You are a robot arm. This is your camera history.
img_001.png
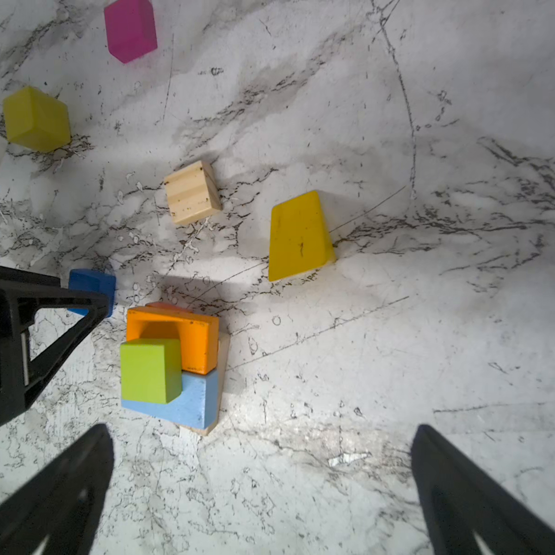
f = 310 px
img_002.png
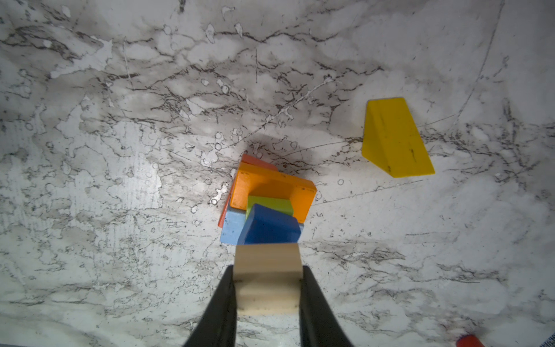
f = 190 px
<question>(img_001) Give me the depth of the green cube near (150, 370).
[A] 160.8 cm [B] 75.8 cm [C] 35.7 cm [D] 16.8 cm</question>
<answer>D</answer>
